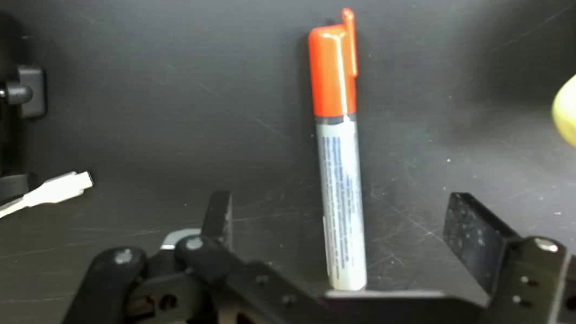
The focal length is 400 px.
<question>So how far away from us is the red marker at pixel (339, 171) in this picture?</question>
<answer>17.8 cm</answer>
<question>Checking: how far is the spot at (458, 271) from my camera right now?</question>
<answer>21.2 cm</answer>
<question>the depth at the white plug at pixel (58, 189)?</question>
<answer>19.3 cm</answer>
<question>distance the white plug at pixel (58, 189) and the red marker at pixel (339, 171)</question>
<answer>13.8 cm</answer>
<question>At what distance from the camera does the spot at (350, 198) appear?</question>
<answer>18.2 cm</answer>
